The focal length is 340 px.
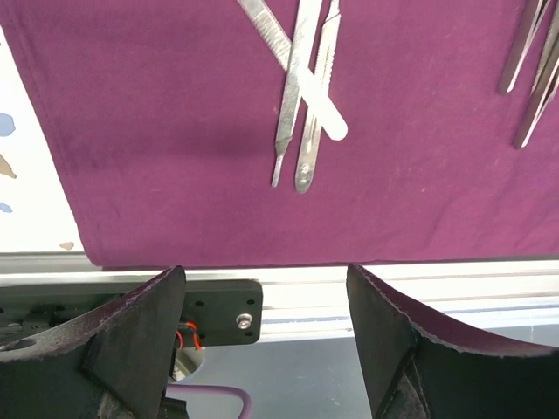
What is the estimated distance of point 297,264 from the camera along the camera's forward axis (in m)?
0.27

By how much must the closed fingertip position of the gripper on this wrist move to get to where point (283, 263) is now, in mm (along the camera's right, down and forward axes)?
(7, 15, 118)

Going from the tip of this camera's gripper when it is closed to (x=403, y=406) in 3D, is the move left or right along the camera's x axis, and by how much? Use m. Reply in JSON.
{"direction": "right", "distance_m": 0.037}

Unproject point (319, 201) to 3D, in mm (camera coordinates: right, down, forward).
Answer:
(24, -8, 238)

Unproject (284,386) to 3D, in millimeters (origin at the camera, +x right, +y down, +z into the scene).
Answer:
(-1, 185, 361)

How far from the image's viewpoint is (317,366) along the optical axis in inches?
13.74

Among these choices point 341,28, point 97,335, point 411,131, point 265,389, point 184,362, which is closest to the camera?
point 97,335

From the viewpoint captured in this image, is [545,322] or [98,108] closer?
[98,108]

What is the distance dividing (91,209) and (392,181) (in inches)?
7.94

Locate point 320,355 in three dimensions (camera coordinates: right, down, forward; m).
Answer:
(0.036, 0.143, 0.339)

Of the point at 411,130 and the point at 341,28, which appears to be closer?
the point at 341,28

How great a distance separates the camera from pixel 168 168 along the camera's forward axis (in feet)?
0.69

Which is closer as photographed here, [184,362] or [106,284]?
[106,284]

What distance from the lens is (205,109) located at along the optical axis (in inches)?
7.59

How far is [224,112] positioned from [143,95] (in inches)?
1.74

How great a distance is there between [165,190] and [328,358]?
0.782 feet

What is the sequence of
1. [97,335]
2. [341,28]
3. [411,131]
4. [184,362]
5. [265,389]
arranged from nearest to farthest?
[97,335], [341,28], [411,131], [184,362], [265,389]

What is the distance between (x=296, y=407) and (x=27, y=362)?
0.39 metres

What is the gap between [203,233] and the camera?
0.787ft

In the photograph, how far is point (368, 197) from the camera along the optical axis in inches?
9.52

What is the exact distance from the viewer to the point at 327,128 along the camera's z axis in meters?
0.21

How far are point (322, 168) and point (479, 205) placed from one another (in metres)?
0.13

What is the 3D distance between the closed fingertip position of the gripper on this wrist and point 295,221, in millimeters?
100

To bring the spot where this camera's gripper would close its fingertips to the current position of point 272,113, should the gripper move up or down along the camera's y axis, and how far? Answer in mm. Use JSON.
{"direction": "up", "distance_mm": 82}

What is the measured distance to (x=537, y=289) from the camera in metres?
0.33

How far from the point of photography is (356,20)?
0.583 feet

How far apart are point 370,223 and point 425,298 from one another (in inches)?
4.48
